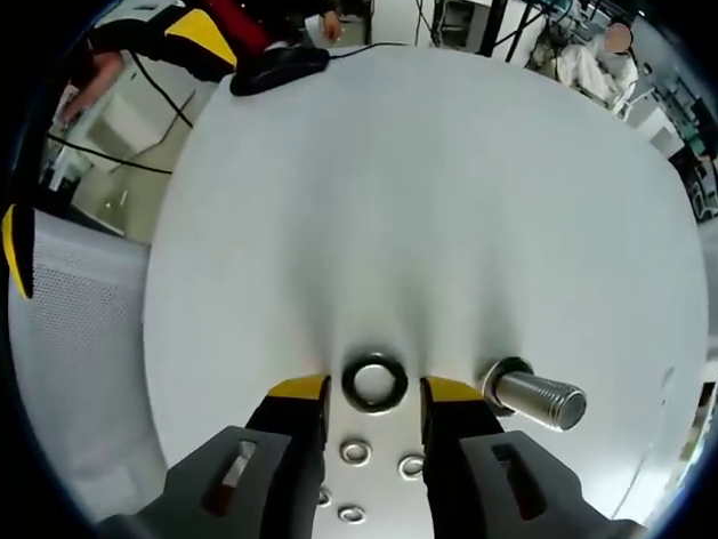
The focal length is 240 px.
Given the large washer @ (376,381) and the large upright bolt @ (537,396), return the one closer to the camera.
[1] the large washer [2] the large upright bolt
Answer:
2
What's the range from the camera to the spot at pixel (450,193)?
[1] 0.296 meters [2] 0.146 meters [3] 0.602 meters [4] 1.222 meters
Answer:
2
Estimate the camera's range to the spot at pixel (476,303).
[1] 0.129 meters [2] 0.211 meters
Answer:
1
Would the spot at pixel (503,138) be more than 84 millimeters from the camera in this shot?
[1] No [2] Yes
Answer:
2
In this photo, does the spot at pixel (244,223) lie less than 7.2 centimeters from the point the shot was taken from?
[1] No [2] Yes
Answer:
1
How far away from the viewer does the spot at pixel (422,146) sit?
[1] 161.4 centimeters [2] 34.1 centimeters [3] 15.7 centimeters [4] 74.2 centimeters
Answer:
3
